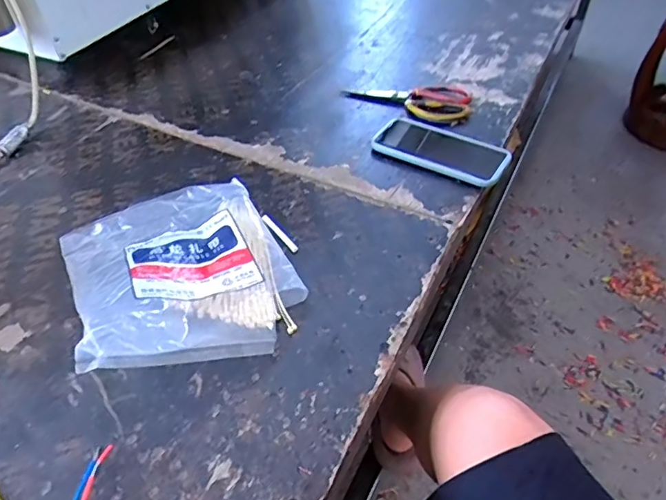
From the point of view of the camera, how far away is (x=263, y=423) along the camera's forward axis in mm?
407

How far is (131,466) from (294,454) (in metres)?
0.123

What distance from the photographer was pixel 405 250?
1.760 feet

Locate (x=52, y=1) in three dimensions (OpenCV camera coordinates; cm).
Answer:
(-40.6, -35.8, 73.2)

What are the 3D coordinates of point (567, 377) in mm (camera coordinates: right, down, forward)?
(478, 259, 1033)

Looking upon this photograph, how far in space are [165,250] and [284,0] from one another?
0.802 metres

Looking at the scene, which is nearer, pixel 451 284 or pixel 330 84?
pixel 330 84

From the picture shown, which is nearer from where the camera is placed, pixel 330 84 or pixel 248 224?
pixel 248 224

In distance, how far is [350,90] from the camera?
2.594 ft

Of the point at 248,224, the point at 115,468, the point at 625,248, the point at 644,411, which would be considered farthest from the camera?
the point at 625,248

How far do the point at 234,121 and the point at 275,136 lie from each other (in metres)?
0.069

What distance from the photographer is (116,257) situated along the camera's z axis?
19.82 inches

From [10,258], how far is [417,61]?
0.681m

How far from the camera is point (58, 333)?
0.470 meters

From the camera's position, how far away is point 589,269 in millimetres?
1216

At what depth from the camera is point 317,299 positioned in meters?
0.495

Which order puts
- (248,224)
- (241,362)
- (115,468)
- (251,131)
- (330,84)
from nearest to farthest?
(115,468)
(241,362)
(248,224)
(251,131)
(330,84)

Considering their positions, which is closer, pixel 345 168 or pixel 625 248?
pixel 345 168

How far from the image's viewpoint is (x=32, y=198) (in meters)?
0.604

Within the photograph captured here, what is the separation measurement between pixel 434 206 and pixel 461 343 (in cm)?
59.3

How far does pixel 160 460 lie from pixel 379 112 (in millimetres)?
554

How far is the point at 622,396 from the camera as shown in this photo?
3.288 ft

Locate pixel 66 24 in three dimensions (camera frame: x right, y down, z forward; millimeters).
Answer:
(-399, -338, 759)
